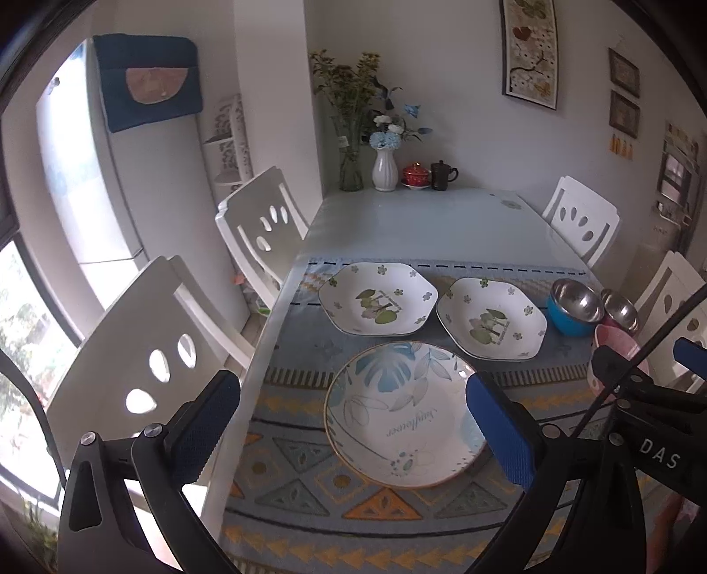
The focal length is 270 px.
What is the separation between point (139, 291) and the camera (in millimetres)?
291

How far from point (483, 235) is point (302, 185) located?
0.60 meters

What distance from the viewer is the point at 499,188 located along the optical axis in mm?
954

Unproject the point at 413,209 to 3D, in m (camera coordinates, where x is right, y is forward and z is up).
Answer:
(0.192, 0.789, 0.262)

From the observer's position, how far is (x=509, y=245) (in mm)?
613

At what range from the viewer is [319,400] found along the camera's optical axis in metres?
0.34

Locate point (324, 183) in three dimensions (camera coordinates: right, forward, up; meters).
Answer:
(-0.092, 0.896, 0.390)

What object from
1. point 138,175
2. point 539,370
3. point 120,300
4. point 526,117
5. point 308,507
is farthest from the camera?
point 526,117

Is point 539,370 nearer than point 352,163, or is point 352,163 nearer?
point 539,370

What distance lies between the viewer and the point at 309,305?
478 mm

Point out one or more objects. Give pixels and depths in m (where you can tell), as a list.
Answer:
- blue steel-lined bowl (575,307): 0.376 m
- smaller dark red steel-lined bowl (621,309)

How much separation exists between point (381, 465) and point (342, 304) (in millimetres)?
273

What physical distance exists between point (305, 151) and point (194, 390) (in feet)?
2.49

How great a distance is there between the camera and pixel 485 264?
548mm

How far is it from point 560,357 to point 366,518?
1.240ft

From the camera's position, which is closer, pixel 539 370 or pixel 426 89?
pixel 539 370

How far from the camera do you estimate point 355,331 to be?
0.40 m

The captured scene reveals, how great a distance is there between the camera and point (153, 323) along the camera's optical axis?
313mm
